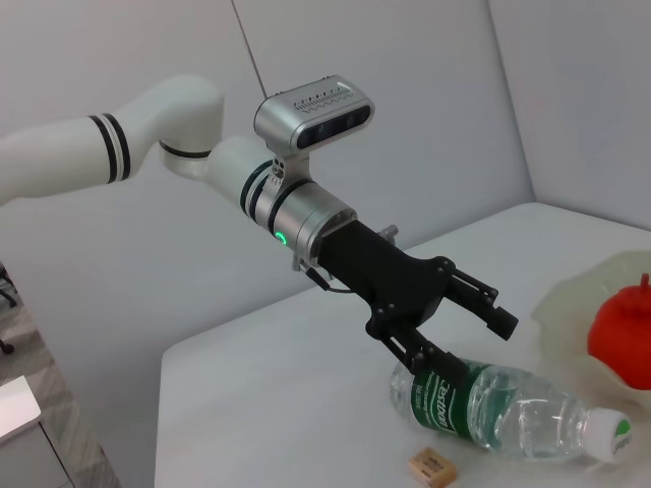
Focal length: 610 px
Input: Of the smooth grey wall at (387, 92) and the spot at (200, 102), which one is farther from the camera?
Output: smooth grey wall at (387, 92)
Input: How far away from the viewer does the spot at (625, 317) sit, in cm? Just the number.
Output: 47.0
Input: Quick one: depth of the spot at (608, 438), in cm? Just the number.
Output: 37.8
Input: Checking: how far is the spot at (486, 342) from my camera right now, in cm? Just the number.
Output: 61.0
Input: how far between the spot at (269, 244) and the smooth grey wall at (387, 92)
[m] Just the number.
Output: 0.277
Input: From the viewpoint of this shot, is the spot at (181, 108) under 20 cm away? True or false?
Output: False.
